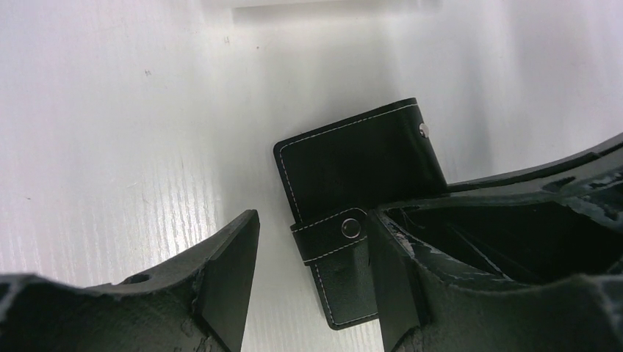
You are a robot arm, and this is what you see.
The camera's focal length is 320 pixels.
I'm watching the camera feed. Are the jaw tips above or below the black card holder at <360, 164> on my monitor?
Below
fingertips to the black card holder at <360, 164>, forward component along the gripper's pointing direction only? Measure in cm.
~2.1 centimetres
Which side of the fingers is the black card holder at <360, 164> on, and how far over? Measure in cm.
Right by 2.3 centimetres
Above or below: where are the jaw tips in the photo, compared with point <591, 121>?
Below
